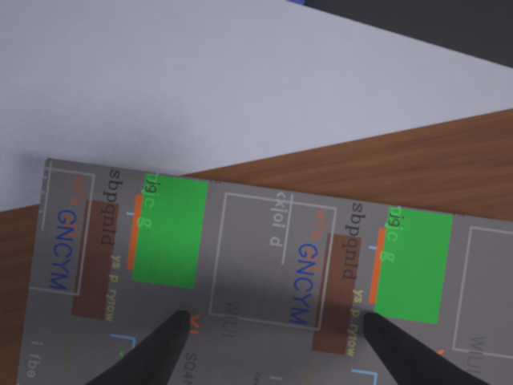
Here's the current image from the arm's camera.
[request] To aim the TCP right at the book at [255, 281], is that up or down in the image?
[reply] up
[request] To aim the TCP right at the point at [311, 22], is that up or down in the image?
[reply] up
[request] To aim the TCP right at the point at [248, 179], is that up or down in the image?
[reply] up
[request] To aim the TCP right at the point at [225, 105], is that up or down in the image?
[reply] up
